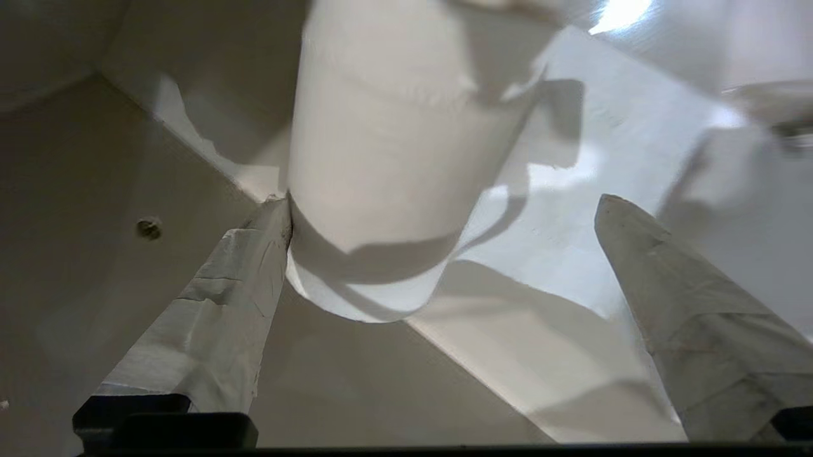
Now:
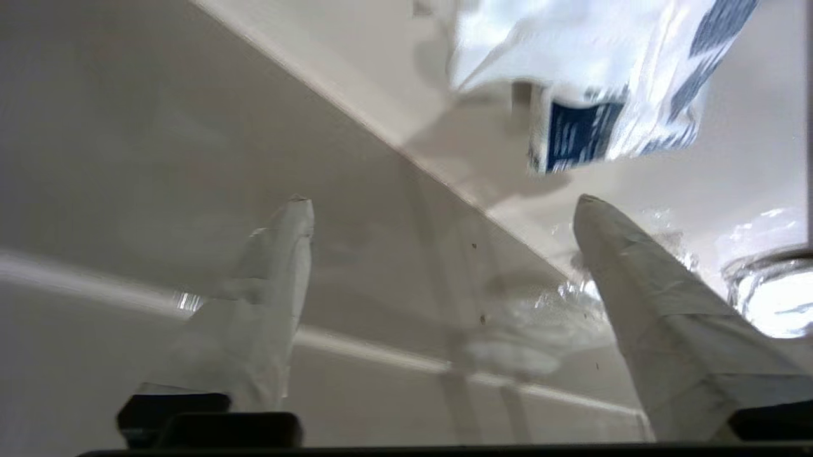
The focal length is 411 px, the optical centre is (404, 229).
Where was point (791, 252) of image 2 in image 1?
out of view
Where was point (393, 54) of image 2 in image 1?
[547, 337]
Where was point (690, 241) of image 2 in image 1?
out of view
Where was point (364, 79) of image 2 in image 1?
[507, 353]
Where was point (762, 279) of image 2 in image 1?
out of view
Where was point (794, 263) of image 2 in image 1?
out of view
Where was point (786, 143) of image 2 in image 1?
out of view
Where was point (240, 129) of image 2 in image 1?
[381, 432]
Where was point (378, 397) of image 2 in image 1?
out of view
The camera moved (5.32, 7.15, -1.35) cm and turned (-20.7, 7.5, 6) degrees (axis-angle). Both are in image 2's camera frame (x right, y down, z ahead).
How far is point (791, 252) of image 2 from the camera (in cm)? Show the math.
Match in image 1: out of view, so can't triangulate
Depth by eye ≈ 48.1 cm
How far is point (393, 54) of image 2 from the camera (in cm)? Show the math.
Match in image 1: (547, 337)
Lens distortion: small
With the camera's turn undone = (547, 337) rotated by (20.7, -7.5, -6) degrees = (488, 173)
Disparity in y = 173 − 54 = 119 px
Pixels from centre = 173 − 229 = -56 px
Depth = (focal length × move down − pixels from centre × move ahead) ÷ disparity = (411 × 7.15 − (-56) × (-1.35)) ÷ 119 = (2938.65 − 75.6) ÷ 119 = 2863.05 ÷ 119 = 24.1 cm
